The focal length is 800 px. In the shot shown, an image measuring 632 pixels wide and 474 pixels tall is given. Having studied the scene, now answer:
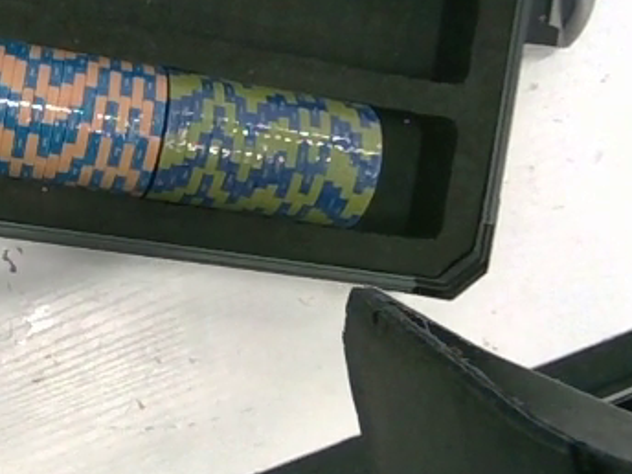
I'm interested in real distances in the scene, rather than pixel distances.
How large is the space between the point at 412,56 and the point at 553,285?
0.126 meters

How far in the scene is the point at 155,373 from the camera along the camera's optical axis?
0.292 m

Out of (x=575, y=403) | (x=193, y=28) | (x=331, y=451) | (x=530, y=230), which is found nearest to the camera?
(x=575, y=403)

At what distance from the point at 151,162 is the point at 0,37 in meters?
0.056

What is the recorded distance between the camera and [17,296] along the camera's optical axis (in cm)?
26.8

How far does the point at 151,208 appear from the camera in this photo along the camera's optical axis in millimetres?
235

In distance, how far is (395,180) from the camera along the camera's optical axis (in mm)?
279

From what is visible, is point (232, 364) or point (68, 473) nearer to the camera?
point (68, 473)

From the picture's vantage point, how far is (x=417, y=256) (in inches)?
10.72

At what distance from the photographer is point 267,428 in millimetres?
312

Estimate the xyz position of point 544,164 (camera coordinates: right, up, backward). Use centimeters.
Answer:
(9.0, 3.0, -35.0)

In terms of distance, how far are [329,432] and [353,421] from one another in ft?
0.035

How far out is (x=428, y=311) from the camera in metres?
0.334

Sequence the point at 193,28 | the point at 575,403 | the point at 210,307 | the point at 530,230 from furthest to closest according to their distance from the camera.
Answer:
the point at 530,230
the point at 210,307
the point at 193,28
the point at 575,403

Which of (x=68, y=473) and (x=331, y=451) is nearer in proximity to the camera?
(x=68, y=473)

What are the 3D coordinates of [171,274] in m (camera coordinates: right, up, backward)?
(-0.053, -0.014, -0.291)

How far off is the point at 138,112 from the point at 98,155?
0.64 inches

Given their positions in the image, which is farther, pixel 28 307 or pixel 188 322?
pixel 188 322

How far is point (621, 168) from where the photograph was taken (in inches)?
14.37

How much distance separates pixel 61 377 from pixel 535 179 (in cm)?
20.6

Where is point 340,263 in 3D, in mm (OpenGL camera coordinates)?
(7, -8, -261)

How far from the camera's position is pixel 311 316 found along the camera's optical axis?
315 mm

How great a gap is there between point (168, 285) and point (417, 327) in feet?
0.598
